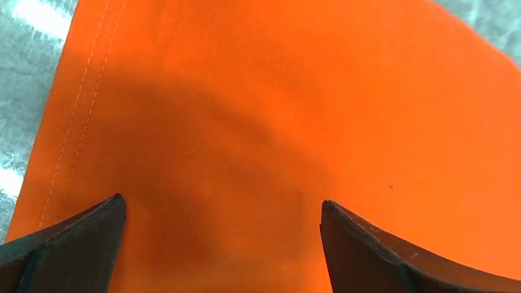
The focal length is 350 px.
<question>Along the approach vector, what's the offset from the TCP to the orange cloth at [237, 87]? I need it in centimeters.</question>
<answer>Approx. 5.2 centimeters.</answer>
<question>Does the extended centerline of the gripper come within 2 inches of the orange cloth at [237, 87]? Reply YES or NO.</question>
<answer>YES</answer>
